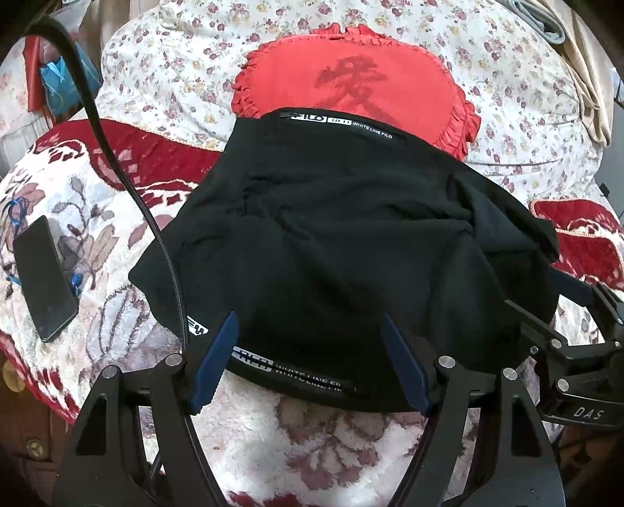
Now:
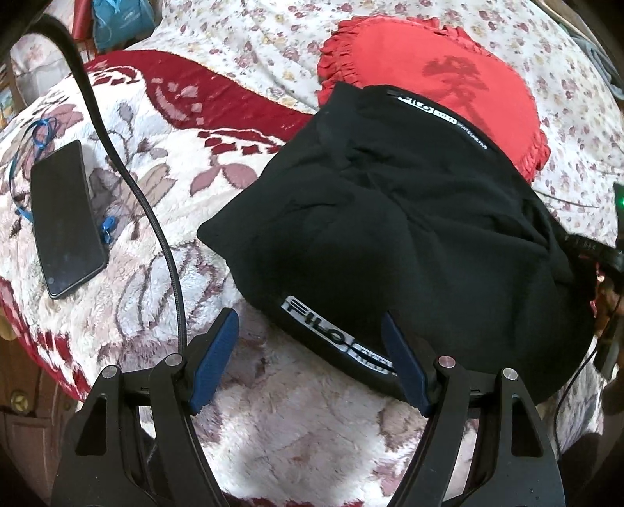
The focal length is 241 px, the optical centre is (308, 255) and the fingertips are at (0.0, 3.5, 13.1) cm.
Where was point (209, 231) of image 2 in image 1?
[136, 275]
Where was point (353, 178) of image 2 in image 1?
[243, 208]
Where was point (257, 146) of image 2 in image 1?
[179, 194]
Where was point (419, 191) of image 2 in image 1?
[310, 202]
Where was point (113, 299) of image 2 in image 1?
[84, 335]
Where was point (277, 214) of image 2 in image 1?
[175, 253]
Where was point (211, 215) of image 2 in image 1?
[136, 262]
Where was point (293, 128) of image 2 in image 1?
[209, 170]
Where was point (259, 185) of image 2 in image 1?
[166, 232]
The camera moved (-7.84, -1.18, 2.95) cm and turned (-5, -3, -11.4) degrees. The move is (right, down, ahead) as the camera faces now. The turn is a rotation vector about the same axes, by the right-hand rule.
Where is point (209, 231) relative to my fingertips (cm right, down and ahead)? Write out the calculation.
Match in image 1: (136, 275)
Lens distortion: too large to triangulate
Depth by eye ≈ 15.3 cm
Right of the camera ≈ -6.7 cm
Down from the camera ≈ -1.6 cm
From the fingertips = (right, down, depth) - fingertips = (-6.7, -1.6, 15.3) - (0.0, 3.5, 13.1) = (-6.7, -5.1, 2.2) cm
Is that point where the fingertips would close? no
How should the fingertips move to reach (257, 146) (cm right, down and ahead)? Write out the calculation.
Match in image 1: (179, 194)
Lens distortion: too large to triangulate
Depth by eye ≈ 25.2 cm
Right of the camera ≈ -5.9 cm
Down from the camera ≈ -12.5 cm
From the fingertips = (right, down, depth) - fingertips = (-5.9, -12.5, 25.2) - (0.0, 3.5, 13.1) = (-5.9, -16.0, 12.1) cm
Is that point where the fingertips would close? no
